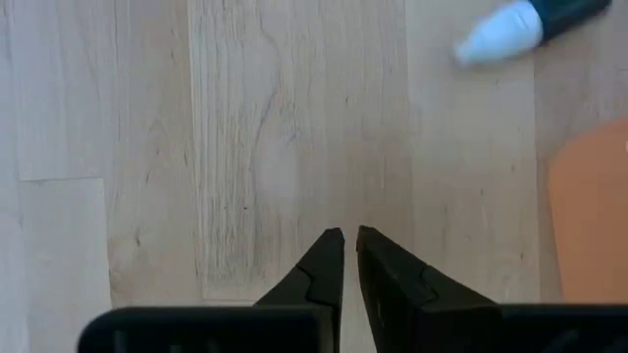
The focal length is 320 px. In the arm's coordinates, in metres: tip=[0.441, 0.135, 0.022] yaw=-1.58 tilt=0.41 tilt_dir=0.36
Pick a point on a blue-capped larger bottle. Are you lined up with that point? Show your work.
Blue-capped larger bottle: at (524, 24)
Spot straight below the gripper: (349, 228)
Gap right in the image ≈ 0.061 m
Gap up in the image ≈ 0.073 m
Image right, in the arm's axes = (cos(yaw), sin(yaw)) = (cos(-1.58), sin(-1.58)) = (-0.009, -1.000)
Image up, in the arm's axes = (-sin(yaw), cos(yaw)) = (1.000, -0.009)
Move = gap right × image right + gap up × image up = 0.061 × (-0.009, -1.000) + 0.073 × (1.000, -0.009) = (0.072, -0.062) m
New position = tip + move = (0.441, 0.135) + (0.072, -0.062) = (0.513, 0.073) m
Length of the move = √(0.072² + (-0.062)²) = 0.095 m
Lined up (within 0.02 m)? 0.095 ≥ 0.02, so no
